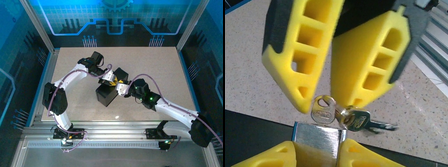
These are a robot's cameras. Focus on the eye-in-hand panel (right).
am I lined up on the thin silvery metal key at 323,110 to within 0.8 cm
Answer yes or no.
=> no
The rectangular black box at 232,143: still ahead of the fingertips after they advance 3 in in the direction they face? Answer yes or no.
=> no
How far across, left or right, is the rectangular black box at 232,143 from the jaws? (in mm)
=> left: 66 mm
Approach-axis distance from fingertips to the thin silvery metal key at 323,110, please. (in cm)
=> about 1.5 cm
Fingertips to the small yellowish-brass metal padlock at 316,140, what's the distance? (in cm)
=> about 0.9 cm
